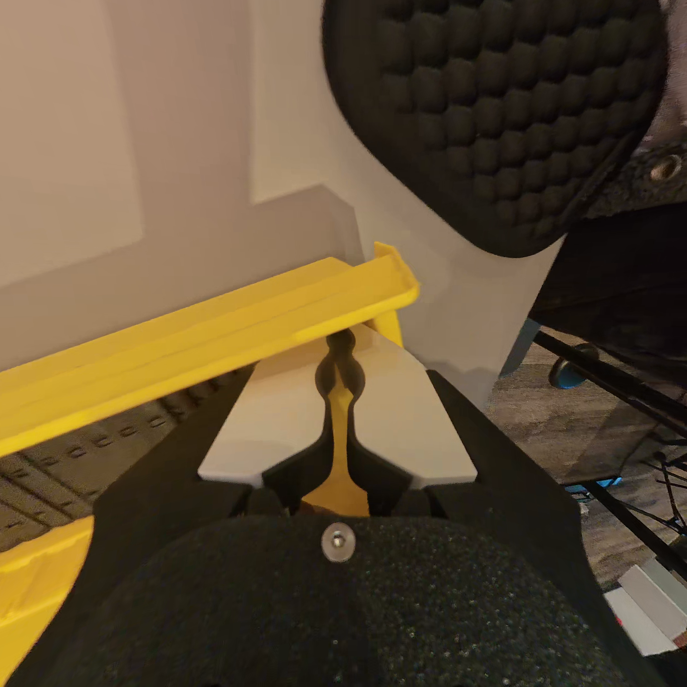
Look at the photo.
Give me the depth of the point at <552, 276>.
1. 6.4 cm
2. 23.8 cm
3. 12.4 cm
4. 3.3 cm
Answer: 2
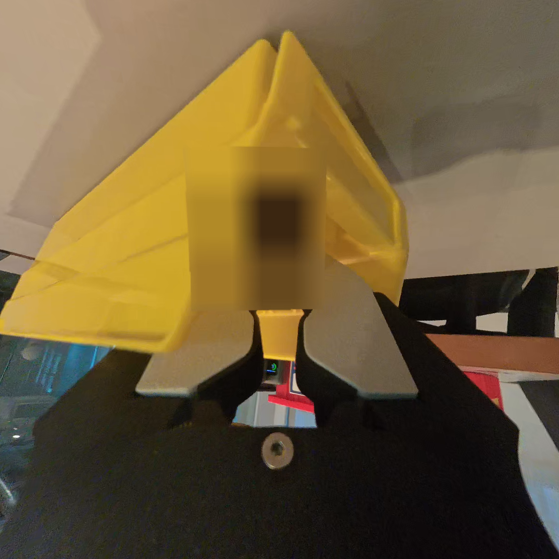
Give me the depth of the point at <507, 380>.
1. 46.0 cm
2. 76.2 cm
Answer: 1
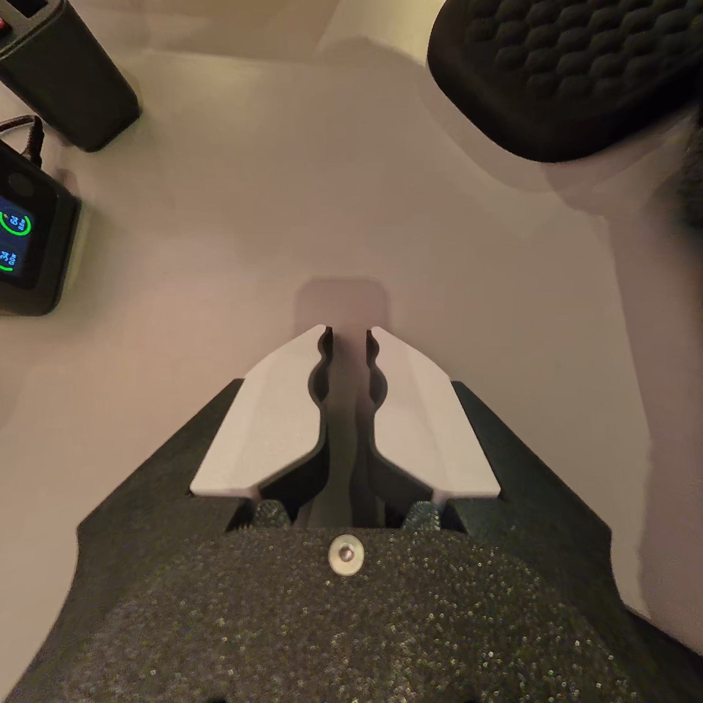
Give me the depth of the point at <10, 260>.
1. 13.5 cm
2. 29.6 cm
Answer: 1
